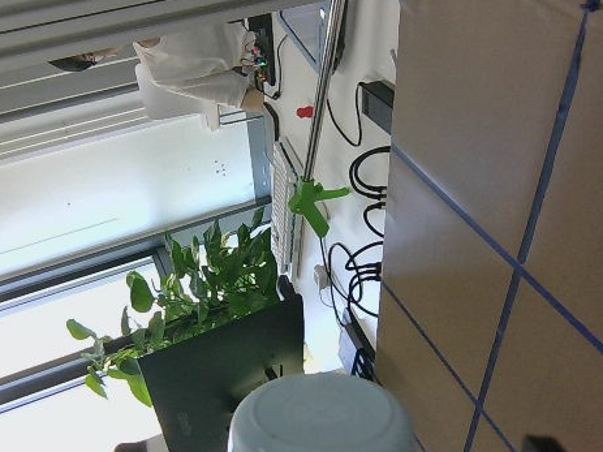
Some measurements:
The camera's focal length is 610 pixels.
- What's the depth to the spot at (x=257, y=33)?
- That's 129.2 centimeters.
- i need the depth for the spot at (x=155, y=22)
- Roughly 51.1 centimeters.
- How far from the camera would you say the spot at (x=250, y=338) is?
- Looks like 112.6 centimeters.
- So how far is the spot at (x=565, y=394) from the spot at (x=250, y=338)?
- 64.8 centimeters
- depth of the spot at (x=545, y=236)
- 54.1 centimeters or so.
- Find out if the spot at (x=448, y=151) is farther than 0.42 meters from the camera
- Yes
